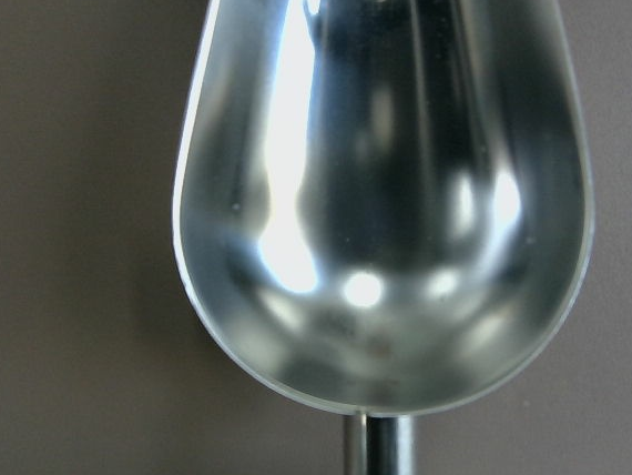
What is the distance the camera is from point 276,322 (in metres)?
0.130

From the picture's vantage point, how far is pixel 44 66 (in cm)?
15.9

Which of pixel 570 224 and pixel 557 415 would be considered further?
pixel 557 415

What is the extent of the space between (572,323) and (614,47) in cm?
8.5

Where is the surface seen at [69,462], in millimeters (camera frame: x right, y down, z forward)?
(-83, 76, 174)

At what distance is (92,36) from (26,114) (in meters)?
0.032

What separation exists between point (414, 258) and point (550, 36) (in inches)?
2.91

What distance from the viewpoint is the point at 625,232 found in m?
0.158

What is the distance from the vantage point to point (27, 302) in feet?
0.552

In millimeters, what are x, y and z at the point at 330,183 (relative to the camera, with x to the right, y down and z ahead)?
(4, -14, 138)

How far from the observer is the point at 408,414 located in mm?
118

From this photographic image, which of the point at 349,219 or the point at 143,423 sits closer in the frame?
the point at 349,219

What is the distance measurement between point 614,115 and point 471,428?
0.108 meters

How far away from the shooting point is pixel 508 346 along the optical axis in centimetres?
13.3

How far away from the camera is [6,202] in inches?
6.48

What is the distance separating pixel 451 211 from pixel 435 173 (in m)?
0.011

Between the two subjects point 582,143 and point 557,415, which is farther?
point 557,415

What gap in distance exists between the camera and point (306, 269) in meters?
0.134

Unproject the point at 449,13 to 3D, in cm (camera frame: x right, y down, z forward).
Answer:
(3.6, -6.1, 13.9)

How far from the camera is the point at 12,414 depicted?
173 mm
